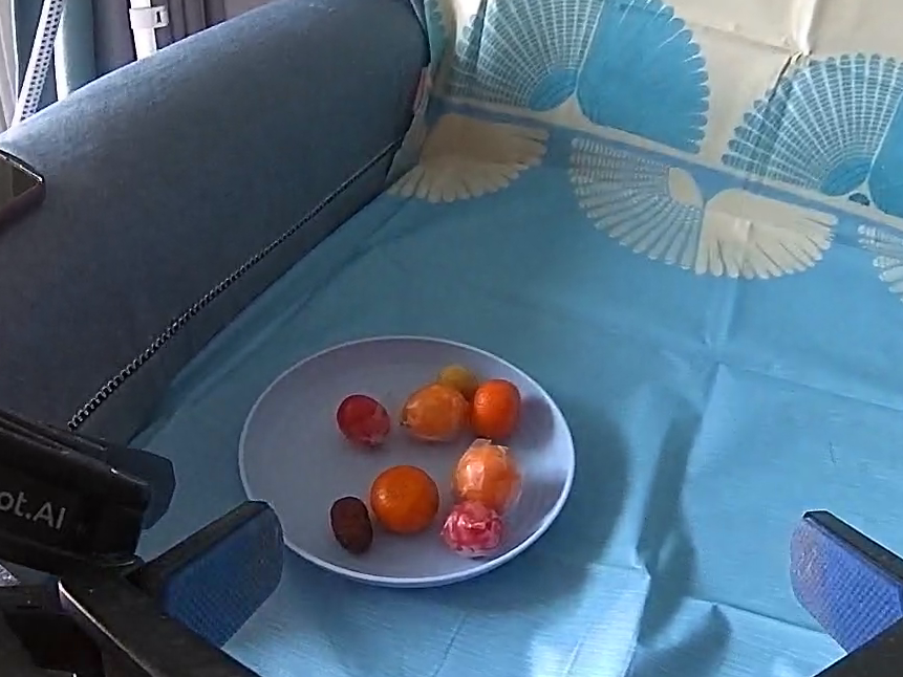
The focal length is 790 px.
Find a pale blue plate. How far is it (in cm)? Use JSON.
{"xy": [296, 461], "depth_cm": 44.0}
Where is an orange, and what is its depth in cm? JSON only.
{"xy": [401, 495], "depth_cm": 40.9}
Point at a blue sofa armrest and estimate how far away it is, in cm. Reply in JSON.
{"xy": [191, 173], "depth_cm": 48.8}
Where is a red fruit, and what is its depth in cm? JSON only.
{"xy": [361, 419], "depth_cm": 45.4}
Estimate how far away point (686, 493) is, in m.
0.467
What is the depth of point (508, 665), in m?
0.363
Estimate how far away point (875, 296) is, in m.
0.647
